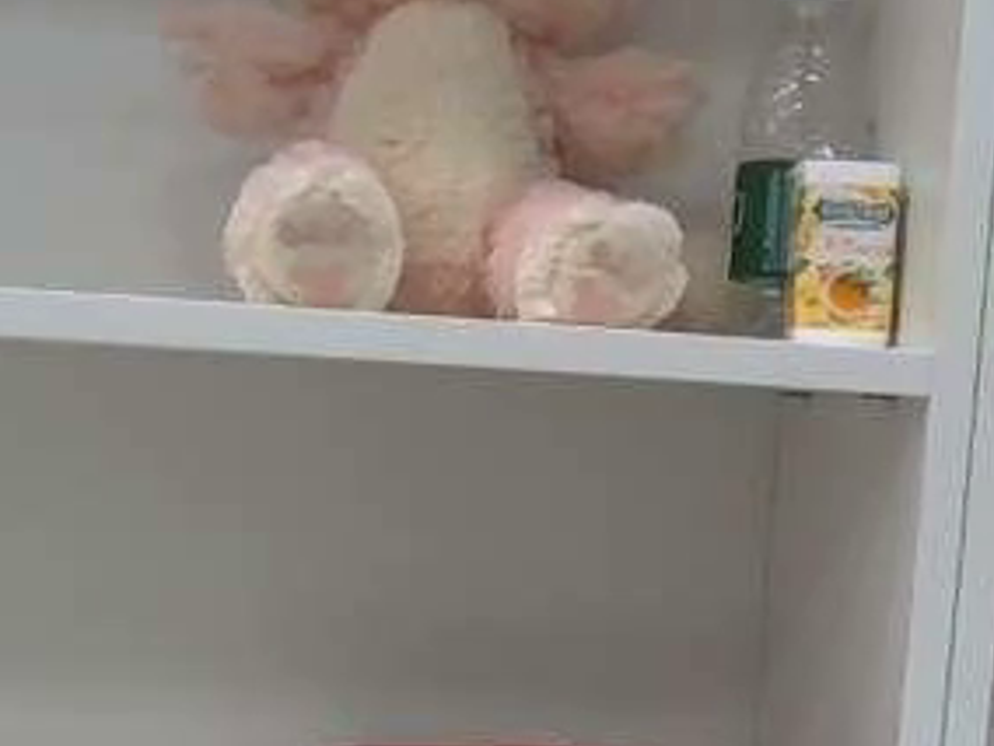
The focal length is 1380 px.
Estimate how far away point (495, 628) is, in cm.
77.6
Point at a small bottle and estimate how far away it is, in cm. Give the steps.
Position in the image: (803, 113)
Edge pixels: (744, 137), (862, 152)
Apparent size = √((862 − 744)² + (152 − 137)²) = 119 px
True size ≈ 5.4 cm
Depth = focal length × true size ÷ apparent size = 1380 × 5.4 ÷ 119 = 62.6 cm
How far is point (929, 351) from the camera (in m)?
0.54
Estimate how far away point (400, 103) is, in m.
0.62
